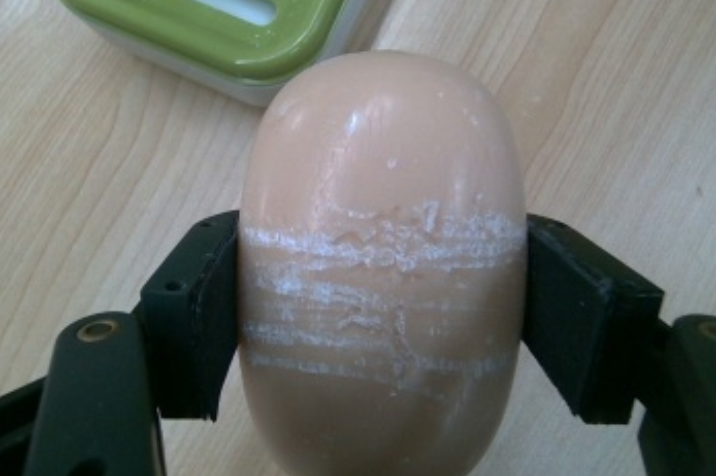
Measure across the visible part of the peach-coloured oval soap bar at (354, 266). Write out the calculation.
Actual span ≈ 5.1 cm
Opposite edges: (240, 266), (525, 266)
Span in pixels = 525 - 240 = 285 px
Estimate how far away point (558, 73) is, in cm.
15.4
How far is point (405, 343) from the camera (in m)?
0.073
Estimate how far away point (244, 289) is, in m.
0.080
